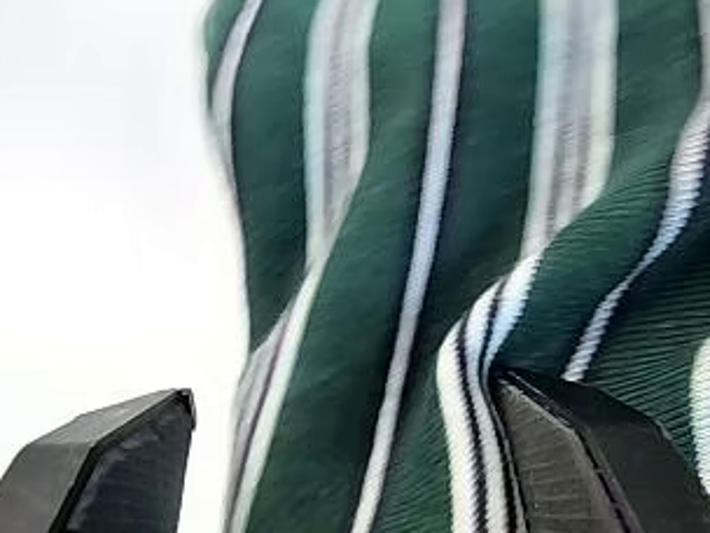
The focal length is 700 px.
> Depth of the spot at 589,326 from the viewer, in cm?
9.9
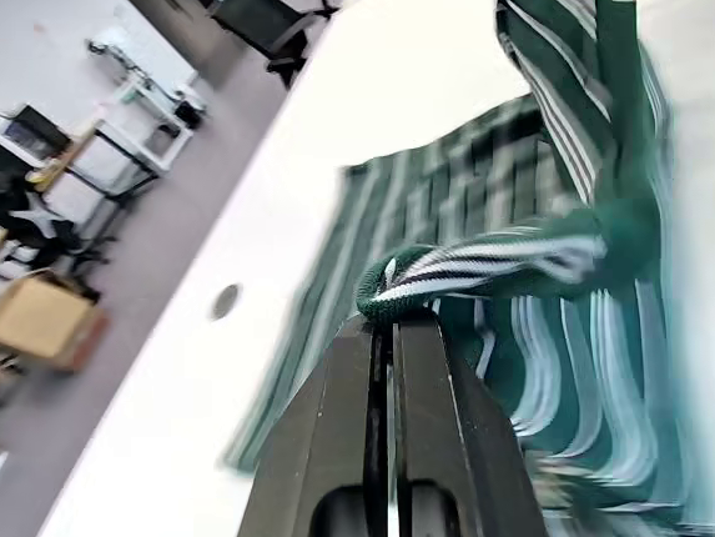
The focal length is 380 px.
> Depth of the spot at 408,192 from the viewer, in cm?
36.6
